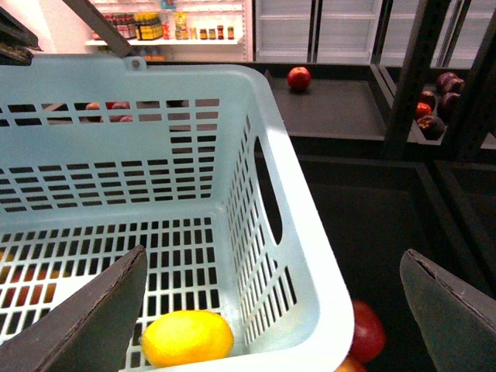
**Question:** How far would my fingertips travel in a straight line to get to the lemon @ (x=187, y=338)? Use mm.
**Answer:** around 196 mm

